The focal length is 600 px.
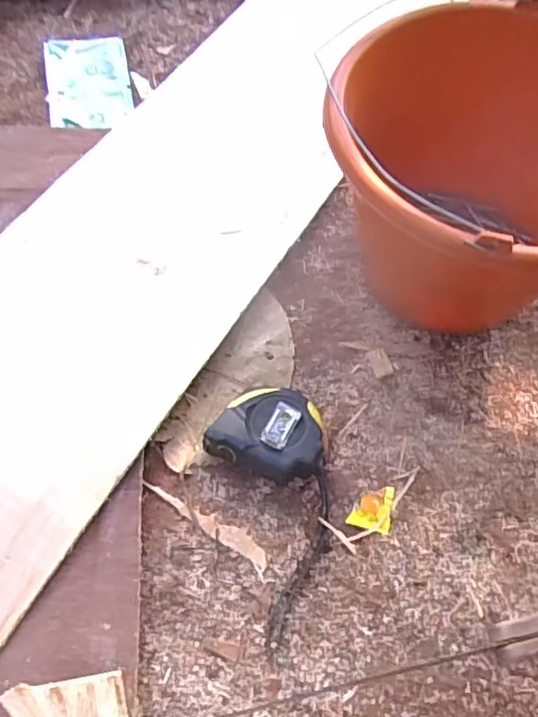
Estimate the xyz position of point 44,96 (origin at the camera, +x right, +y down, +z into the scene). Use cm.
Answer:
(-23.2, -27.0, 62.7)

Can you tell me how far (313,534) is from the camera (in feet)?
1.43

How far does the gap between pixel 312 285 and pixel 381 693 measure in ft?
1.06

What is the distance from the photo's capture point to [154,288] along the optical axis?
50.3cm

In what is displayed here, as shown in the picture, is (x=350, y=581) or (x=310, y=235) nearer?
(x=350, y=581)

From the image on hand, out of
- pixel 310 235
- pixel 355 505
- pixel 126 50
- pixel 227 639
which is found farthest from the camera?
pixel 126 50

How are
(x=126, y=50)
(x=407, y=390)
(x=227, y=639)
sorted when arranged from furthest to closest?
(x=126, y=50)
(x=407, y=390)
(x=227, y=639)

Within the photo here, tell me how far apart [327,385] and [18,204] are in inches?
12.56

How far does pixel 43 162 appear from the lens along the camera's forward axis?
56.1 centimetres

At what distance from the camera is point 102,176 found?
54.9 centimetres

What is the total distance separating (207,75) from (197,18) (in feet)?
0.41

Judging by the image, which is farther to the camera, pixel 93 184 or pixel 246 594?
pixel 93 184

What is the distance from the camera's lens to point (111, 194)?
0.54 metres

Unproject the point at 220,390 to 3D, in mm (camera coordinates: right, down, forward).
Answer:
(-39, 26, 485)

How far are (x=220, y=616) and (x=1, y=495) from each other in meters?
0.17

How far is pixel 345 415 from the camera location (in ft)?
1.59

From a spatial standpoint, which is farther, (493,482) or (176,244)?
(176,244)

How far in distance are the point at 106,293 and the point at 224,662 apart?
29.0 centimetres

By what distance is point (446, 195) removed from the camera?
567mm

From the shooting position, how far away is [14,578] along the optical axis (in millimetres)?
388

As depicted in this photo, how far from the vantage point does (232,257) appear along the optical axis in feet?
1.72

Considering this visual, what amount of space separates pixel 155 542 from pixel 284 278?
25.0 cm

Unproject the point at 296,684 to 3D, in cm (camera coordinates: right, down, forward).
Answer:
(1.8, 21.2, 39.0)
